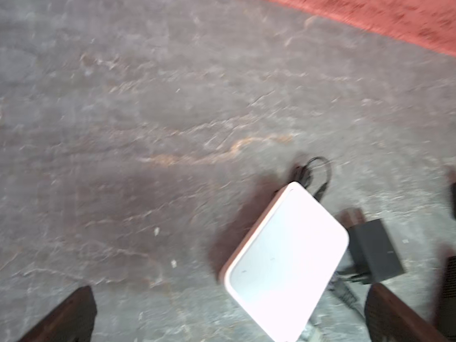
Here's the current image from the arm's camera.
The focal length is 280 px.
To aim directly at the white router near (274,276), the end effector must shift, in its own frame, down.
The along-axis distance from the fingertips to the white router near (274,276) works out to 9 centimetres.
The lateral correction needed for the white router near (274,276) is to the right.
